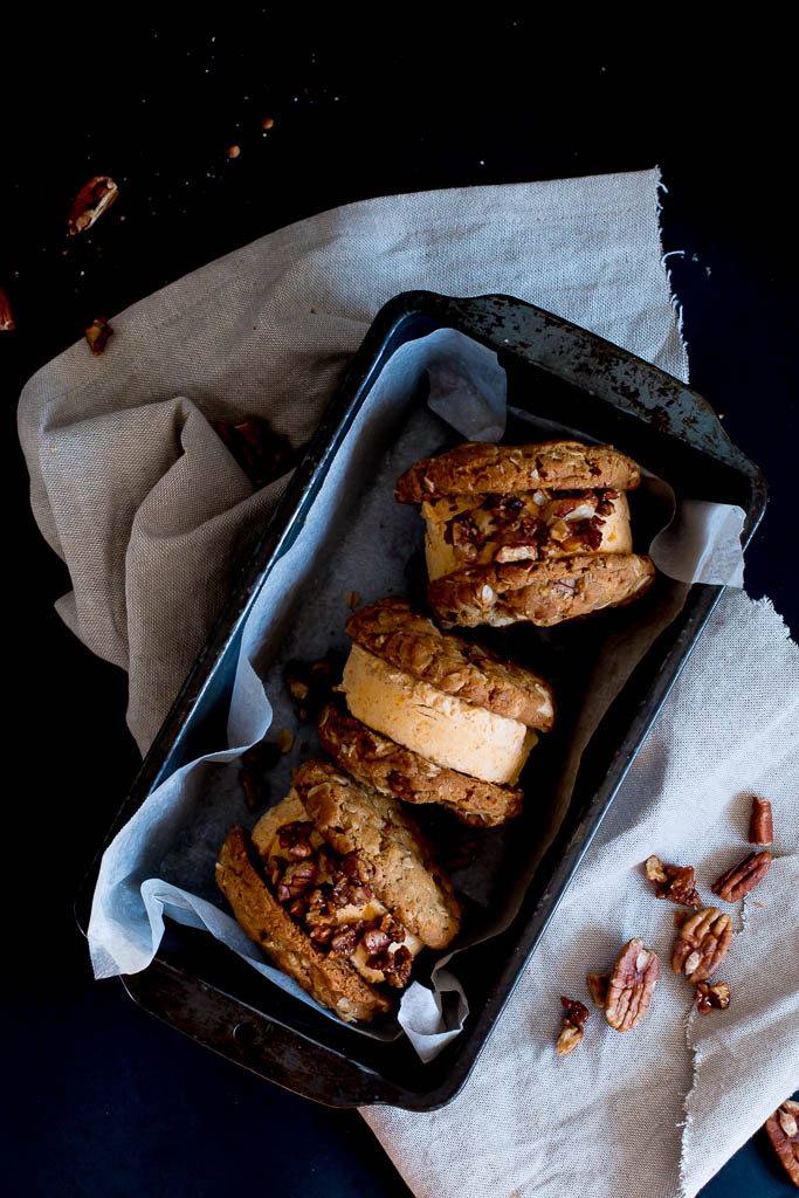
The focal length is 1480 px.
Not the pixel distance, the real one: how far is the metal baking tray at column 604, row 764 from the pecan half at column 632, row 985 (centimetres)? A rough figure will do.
11 cm
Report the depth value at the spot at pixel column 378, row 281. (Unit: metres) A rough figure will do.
0.54 m
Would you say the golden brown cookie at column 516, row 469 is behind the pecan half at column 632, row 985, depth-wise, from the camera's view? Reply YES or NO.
NO
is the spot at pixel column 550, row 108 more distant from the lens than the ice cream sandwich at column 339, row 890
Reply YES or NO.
YES
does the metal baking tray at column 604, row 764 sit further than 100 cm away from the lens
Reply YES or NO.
NO
